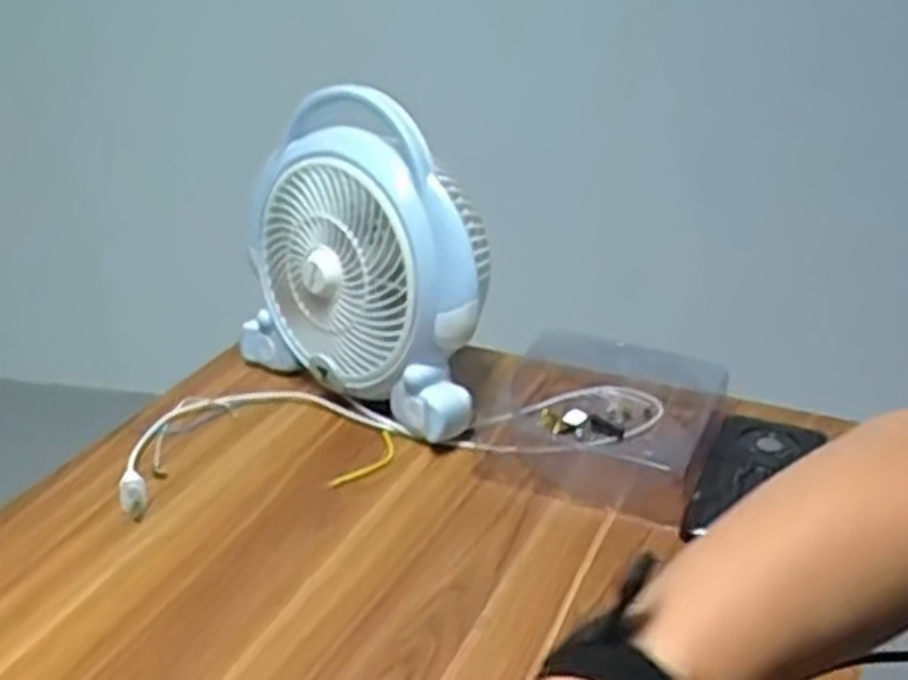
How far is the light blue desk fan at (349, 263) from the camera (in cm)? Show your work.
Endpoints: (365, 85), (365, 400)
Actual size ≈ 26.8 cm
Size in the image = 400 − 85 = 315 px
Focal length ≈ 960 px
Distance = focal length × actual size / size in the image = 960 × 26.8 / 315 = 81.7 cm
